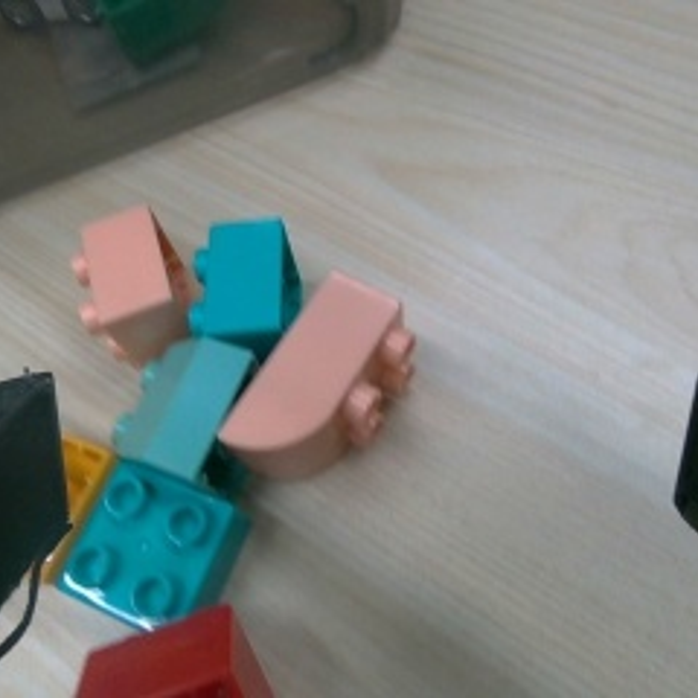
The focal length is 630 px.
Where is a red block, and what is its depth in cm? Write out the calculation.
Location: (193, 661)
Edges: (91, 651), (251, 651)
Size in pixels = 251 - 91 = 160 px
Physical size ≈ 3.2 cm
Depth = focal length · physical size / size in pixels = 630 · 3.2 / 160 = 12.6 cm
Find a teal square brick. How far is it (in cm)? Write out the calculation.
Location: (158, 548)
Edges: (89, 520), (223, 583)
Size in pixels = √((223 - 89)² + (583 - 520)²) = 148 px
Physical size ≈ 3.4 cm
Depth = focal length · physical size / size in pixels = 630 · 3.4 / 148 = 14.5 cm
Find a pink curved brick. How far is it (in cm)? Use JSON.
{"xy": [306, 411], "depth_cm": 13.6}
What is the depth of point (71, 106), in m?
0.23
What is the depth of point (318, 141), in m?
0.21
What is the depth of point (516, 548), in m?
0.15
